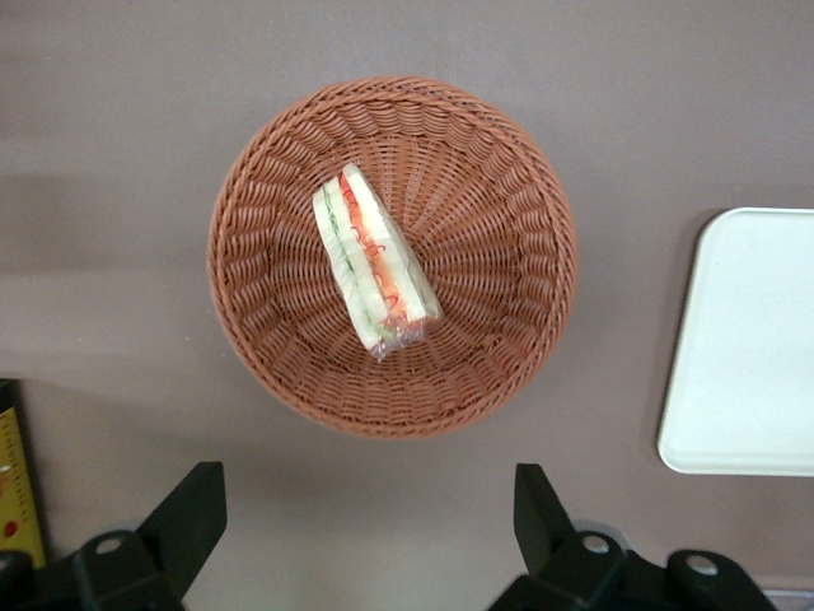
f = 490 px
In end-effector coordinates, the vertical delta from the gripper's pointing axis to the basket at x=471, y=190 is eleven centimetres up.
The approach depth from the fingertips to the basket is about twenty-seven centimetres.
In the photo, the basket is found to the right of the gripper.
